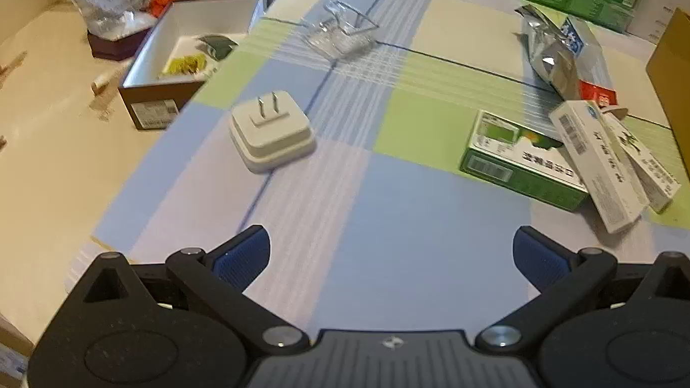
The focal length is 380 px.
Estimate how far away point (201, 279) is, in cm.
7.5
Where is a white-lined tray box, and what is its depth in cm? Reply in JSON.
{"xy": [188, 58], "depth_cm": 74.6}
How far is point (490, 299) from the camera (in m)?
0.24
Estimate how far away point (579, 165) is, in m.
0.29
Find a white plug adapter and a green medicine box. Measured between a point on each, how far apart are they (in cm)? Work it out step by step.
White plug adapter: pixel (271, 131), depth ≈ 28.1 cm
Green medicine box: pixel (519, 161), depth ≈ 29.3 cm
Offset across the image ≈ 19.9 cm
Depth offset = 29.3 - 28.1 = 1.2 cm
Distance = sqrt(offset across the image^2 + depth offset^2) = sqrt(19.9^2 + 1.2^2) = 19.9 cm
